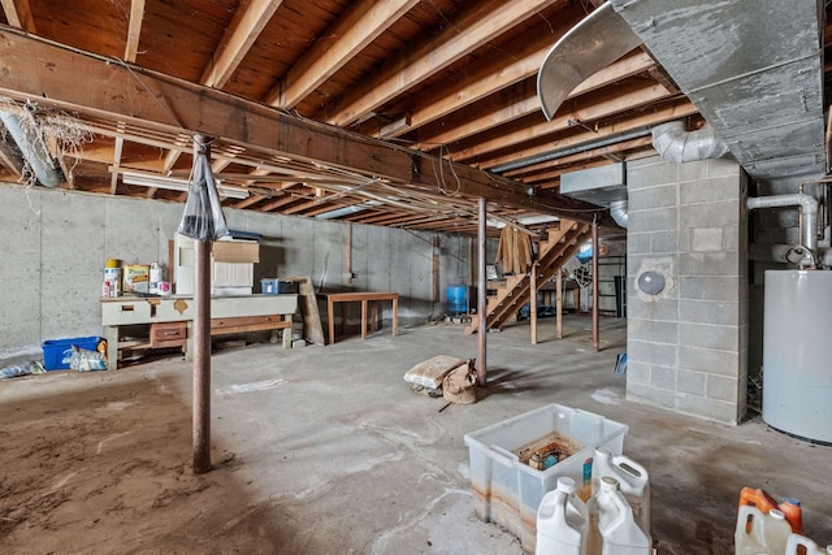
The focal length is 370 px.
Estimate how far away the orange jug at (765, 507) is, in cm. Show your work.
Opposite edges: (740, 491), (802, 520)
Real span ~ 20.8 cm
Span in pixels = sqrt((802 - 740)**2 + (520 - 491)**2) = 68 px
Distance from the camera = focal length * real span / span in pixels = 370 * 20.8 / 68 = 113.2 cm
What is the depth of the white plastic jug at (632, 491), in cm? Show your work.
Opposite edges: (596, 449), (648, 535)
Real span ~ 32.2 cm
Span in pixels = sqrt((648 - 596)**2 + (535 - 449)**2) = 100 px
Distance from the camera = focal length * real span / span in pixels = 370 * 32.2 / 100 = 119.1 cm
